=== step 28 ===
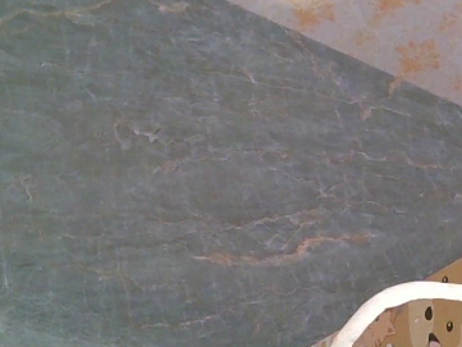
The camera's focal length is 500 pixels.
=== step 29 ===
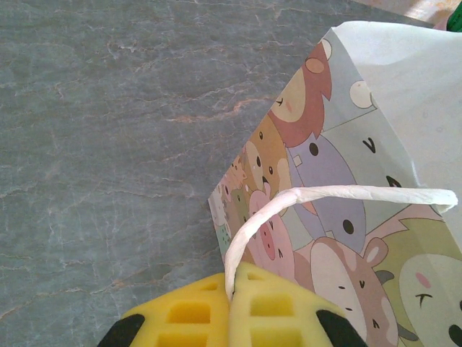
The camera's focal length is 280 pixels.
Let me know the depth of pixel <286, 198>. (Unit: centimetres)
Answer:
About 8.6 centimetres
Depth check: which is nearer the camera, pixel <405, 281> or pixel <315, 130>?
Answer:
Pixel <405, 281>
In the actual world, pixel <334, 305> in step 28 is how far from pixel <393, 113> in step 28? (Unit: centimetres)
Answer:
About 26.3 centimetres
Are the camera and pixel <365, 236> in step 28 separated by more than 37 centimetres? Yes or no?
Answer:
Yes
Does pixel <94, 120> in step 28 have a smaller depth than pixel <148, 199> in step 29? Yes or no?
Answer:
No
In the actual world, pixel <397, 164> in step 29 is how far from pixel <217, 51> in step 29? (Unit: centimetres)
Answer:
About 37.9 centimetres
